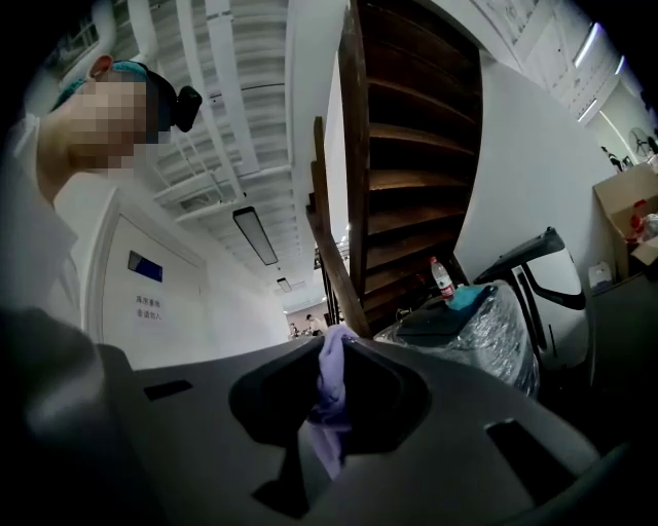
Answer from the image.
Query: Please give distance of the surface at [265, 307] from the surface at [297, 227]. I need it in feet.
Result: 7.2
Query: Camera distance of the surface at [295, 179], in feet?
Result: 4.0
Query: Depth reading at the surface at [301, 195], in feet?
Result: 4.7
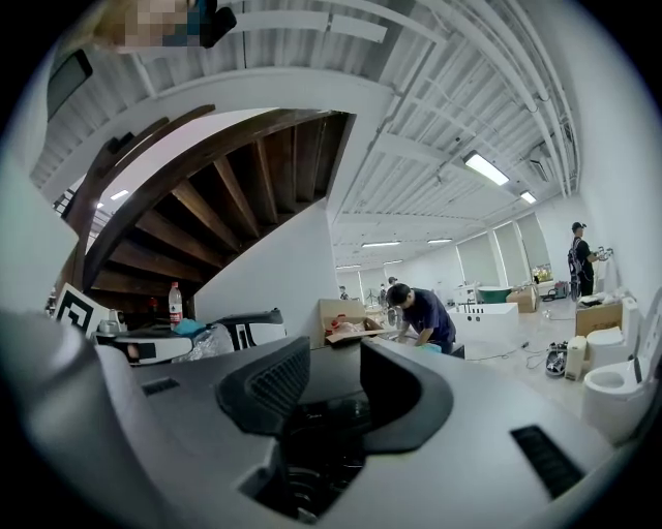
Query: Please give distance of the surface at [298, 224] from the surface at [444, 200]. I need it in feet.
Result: 9.6
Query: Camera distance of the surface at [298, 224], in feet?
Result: 6.4
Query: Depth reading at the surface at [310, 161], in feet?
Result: 4.3
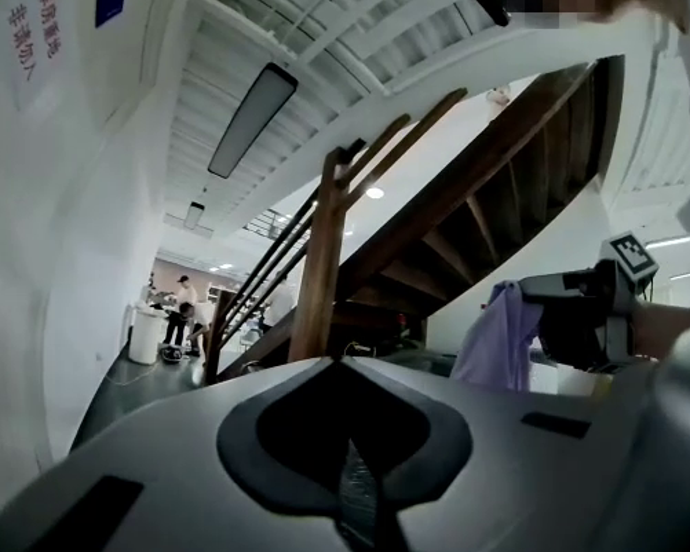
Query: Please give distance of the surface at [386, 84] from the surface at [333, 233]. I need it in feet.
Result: 3.2
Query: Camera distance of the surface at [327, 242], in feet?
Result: 3.8
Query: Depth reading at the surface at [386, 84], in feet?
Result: 3.1
